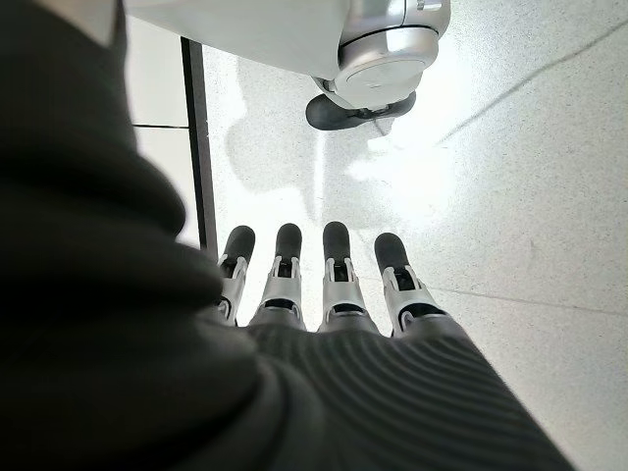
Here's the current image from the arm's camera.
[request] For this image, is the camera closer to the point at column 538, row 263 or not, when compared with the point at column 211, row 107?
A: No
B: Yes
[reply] B
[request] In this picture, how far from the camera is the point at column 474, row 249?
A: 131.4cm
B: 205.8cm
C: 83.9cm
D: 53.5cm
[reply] D
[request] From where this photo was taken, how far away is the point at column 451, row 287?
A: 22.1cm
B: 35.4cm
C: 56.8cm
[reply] C
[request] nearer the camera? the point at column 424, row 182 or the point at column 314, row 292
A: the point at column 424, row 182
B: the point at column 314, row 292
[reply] A
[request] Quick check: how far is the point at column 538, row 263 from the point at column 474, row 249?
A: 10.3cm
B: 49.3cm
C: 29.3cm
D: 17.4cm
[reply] A
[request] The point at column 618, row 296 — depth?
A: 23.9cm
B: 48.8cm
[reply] B
